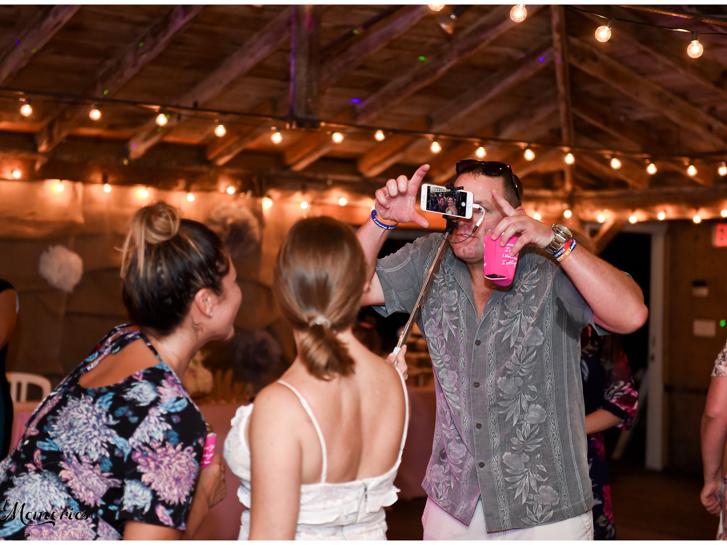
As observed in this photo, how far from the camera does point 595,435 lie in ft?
9.19

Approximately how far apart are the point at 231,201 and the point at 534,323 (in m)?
5.03

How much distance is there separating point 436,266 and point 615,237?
266 inches

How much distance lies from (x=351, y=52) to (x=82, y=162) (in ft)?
7.69

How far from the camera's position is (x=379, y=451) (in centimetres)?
148

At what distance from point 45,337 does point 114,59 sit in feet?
7.37

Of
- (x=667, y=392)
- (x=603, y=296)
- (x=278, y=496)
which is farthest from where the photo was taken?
(x=667, y=392)

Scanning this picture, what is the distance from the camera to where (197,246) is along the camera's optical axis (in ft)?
4.92

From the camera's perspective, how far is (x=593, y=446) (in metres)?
2.76

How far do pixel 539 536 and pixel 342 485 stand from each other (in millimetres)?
681

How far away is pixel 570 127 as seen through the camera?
670 centimetres

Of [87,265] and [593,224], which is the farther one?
[593,224]

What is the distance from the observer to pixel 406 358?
20.3ft

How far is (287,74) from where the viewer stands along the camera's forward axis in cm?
563

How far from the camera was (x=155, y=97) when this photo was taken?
18.7ft

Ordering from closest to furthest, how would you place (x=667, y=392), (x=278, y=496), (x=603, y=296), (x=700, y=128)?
1. (x=278, y=496)
2. (x=603, y=296)
3. (x=700, y=128)
4. (x=667, y=392)

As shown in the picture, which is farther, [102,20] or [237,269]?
[237,269]

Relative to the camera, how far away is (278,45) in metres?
5.10

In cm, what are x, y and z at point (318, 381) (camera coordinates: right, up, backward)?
(-8, -20, -136)

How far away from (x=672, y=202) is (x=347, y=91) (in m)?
3.00

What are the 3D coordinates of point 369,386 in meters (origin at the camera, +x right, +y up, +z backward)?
(0.01, -0.22, -1.45)

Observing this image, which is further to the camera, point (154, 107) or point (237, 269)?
point (237, 269)

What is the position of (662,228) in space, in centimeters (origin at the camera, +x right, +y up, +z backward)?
(285, 42, -732)
